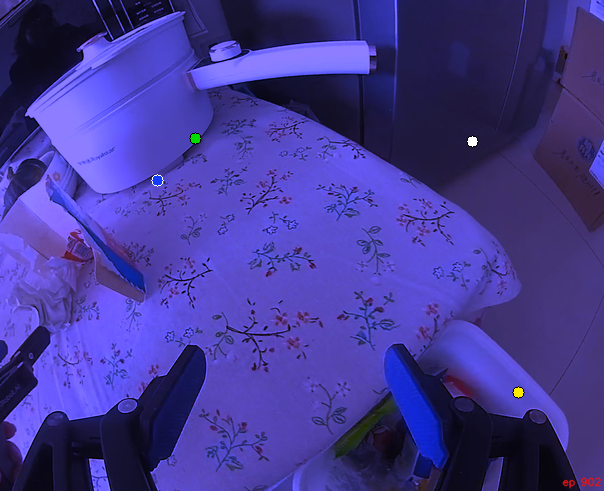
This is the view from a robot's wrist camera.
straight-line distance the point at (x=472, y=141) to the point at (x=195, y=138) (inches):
22
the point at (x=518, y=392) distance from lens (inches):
7
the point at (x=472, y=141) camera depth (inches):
20
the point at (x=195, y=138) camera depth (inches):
13
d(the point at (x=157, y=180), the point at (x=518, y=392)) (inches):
18
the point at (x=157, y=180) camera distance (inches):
12
